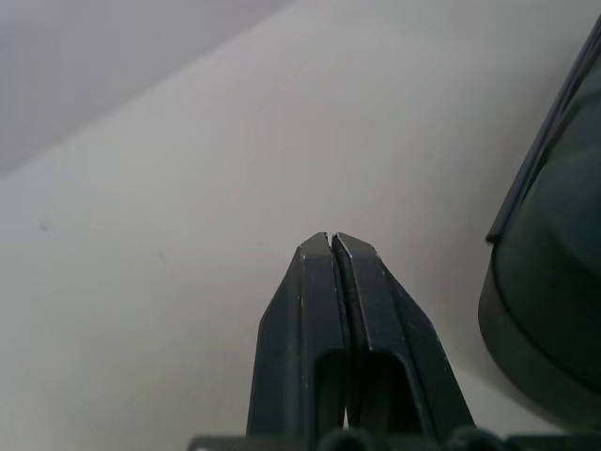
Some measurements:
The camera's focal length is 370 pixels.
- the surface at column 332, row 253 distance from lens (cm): 8
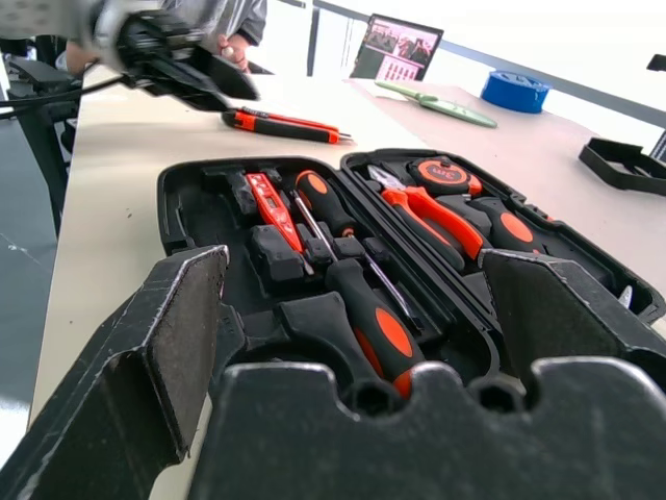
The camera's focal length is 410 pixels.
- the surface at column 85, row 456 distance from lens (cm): 5
